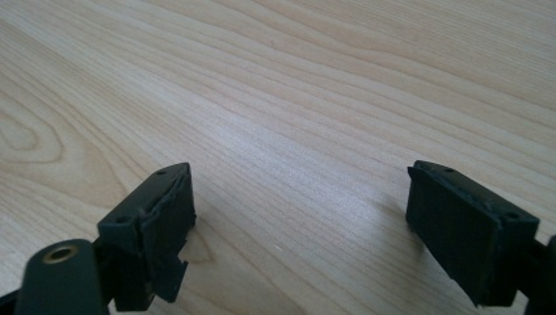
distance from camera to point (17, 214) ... 10.6 centimetres
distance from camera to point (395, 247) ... 9.9 centimetres
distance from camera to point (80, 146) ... 11.9 centimetres
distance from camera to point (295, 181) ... 11.1 centimetres
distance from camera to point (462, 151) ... 11.7 centimetres
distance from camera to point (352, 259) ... 9.8 centimetres
